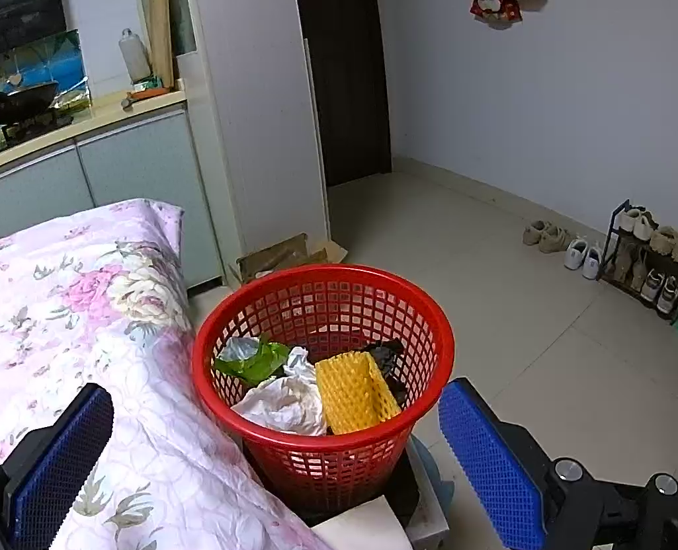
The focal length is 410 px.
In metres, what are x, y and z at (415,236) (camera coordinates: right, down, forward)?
(0.344, -0.172, 1.808)

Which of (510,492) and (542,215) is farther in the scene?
(542,215)

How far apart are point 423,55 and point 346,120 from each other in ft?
1.96

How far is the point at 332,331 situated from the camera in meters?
0.42

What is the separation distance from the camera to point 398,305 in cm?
37.4

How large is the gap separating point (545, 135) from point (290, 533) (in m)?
1.92

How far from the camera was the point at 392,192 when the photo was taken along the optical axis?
7.344 feet

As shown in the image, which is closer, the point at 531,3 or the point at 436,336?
the point at 436,336

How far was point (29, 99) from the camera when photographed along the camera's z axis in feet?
3.25

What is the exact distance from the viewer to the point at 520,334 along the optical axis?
48.34 inches

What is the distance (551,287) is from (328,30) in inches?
66.47

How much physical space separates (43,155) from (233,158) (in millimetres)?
610

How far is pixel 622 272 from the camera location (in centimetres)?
132.5

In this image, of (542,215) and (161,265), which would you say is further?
(542,215)

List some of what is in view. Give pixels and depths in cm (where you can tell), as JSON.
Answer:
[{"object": "red mesh basket", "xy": [323, 369]}, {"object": "yellow foam net", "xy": [356, 392]}, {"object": "green wrapper", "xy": [254, 359], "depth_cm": 32.3}, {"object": "tiled floor", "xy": [512, 264], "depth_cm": 156.0}]

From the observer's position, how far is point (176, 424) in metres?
0.23

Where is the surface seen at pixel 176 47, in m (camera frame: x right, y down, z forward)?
(-0.492, -0.734, 1.081)

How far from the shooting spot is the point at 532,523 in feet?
0.20
